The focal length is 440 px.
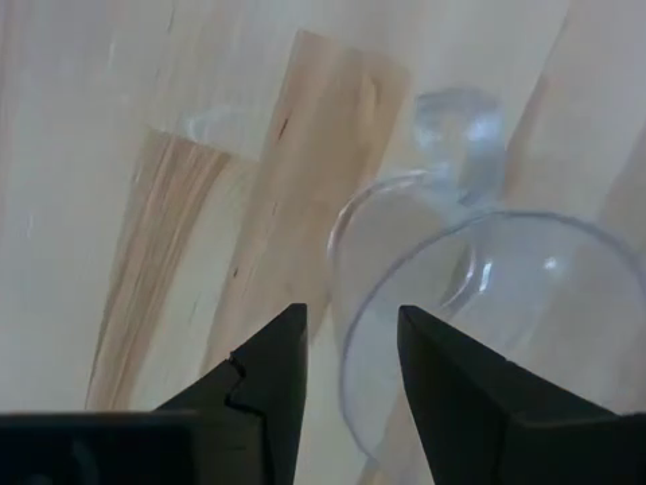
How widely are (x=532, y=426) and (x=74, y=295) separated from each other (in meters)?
0.17

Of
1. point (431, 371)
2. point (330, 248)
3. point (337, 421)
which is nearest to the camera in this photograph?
point (431, 371)

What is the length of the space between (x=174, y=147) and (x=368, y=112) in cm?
7.1

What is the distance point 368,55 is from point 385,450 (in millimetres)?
173

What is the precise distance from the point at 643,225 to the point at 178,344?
0.20 meters

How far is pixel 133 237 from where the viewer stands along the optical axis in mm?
167

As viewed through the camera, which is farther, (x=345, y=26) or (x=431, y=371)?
(x=345, y=26)

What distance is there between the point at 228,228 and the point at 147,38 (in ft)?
0.23

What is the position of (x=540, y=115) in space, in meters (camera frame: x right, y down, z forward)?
(0.080, -0.047, 0.161)

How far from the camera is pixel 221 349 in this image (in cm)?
18.4

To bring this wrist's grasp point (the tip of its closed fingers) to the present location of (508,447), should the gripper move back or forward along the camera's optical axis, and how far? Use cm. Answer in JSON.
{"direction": "back", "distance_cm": 5.2}

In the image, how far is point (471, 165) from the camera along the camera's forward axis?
166mm

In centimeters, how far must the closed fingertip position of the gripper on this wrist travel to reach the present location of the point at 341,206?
6.8

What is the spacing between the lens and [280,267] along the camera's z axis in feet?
0.57

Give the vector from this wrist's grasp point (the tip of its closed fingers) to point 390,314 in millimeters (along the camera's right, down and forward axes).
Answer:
(20, 10, 74)

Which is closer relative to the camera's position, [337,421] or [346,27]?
[346,27]

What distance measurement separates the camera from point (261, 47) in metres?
0.15

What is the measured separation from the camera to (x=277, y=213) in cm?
16.7

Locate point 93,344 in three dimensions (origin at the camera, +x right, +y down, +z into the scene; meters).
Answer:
(-0.097, 0.043, 0.180)

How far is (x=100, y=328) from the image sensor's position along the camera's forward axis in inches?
7.01

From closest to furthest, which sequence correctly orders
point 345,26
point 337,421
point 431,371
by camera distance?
point 431,371
point 345,26
point 337,421

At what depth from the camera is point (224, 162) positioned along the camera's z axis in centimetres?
16.0

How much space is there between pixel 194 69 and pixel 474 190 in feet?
0.37

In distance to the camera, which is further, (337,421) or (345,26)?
(337,421)

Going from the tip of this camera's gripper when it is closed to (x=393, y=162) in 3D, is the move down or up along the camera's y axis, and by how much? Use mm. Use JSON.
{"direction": "up", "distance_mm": 50}

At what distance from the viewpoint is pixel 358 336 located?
186 mm

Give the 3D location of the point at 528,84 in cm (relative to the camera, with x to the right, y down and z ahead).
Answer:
(7.4, -5.7, 15.8)
